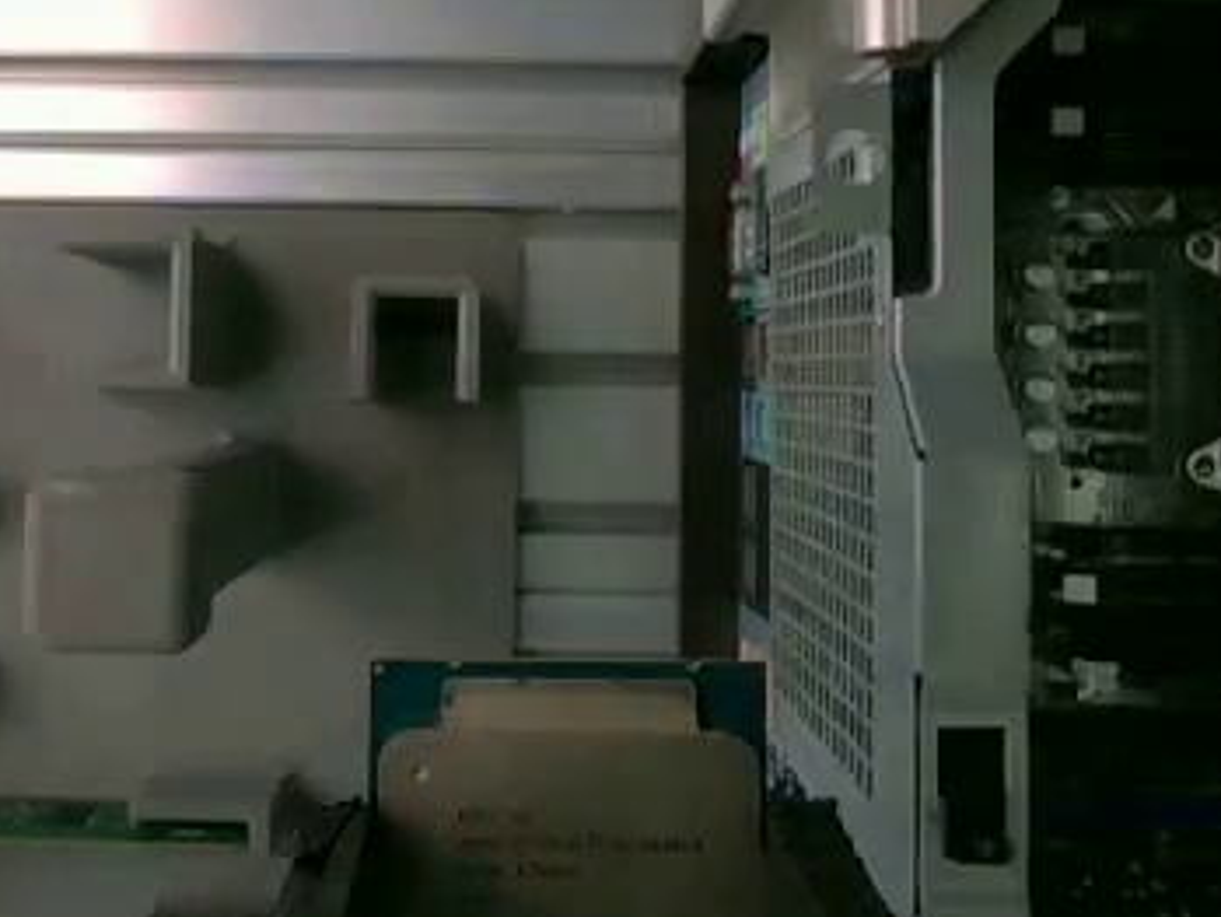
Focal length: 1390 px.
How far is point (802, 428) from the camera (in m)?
0.286
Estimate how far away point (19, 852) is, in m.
0.365
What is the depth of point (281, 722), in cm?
36.6
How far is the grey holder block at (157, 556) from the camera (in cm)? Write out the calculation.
Actual span ≈ 3.0 cm
Endpoints: (157, 467), (157, 652)
Span in pixels = 652 - 467 = 185 px
Distance from the camera = focal length × actual span / span in pixels = 1390 × 3.0 / 185 = 22.5 cm
